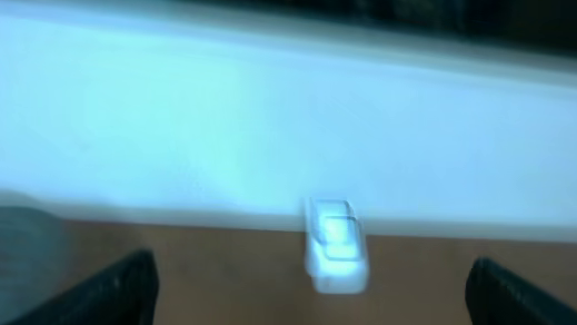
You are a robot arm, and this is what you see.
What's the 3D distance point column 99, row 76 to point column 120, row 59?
44 mm
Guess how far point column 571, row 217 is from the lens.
773 mm
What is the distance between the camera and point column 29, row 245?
602 mm
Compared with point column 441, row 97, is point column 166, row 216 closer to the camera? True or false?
false
